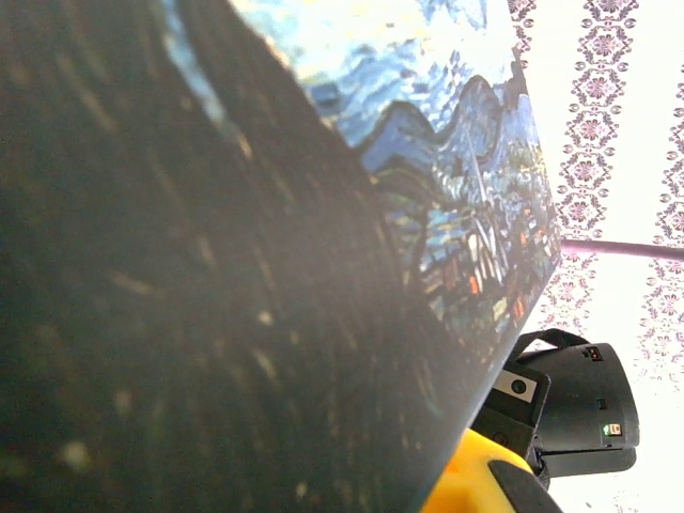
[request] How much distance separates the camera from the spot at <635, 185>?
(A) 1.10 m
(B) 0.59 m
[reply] B
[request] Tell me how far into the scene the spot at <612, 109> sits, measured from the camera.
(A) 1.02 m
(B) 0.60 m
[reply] B
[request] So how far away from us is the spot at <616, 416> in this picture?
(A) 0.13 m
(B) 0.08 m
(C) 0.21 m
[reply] C
